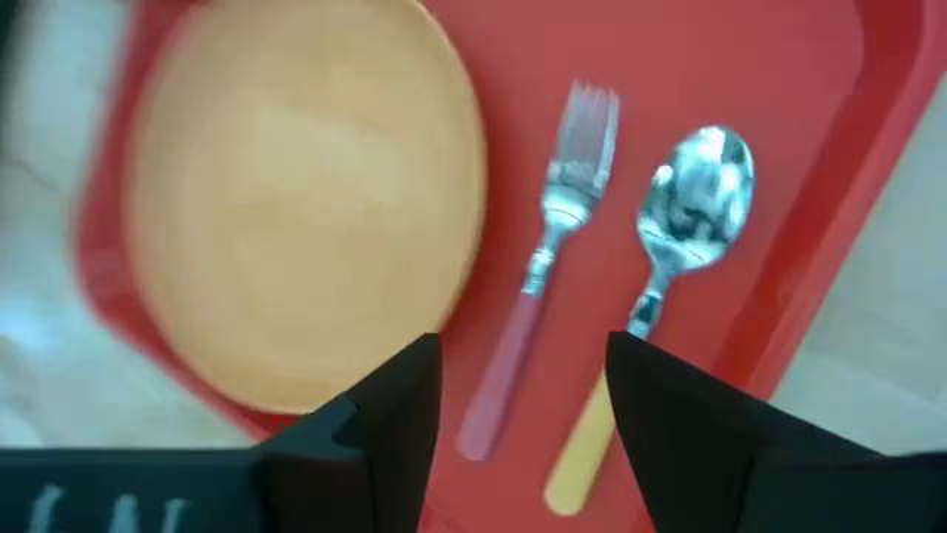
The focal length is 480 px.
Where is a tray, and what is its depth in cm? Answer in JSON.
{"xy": [814, 73], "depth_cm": 19.0}
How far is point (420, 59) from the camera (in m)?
0.231
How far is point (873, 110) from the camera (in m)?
0.173
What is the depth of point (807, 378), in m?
0.197
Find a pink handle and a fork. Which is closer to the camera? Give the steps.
Pink handle: pixel (484, 416), depth ≈ 24.6 cm
Fork: pixel (580, 165), depth ≈ 21.4 cm
Comparison: 21.4 < 24.6
Closer: fork
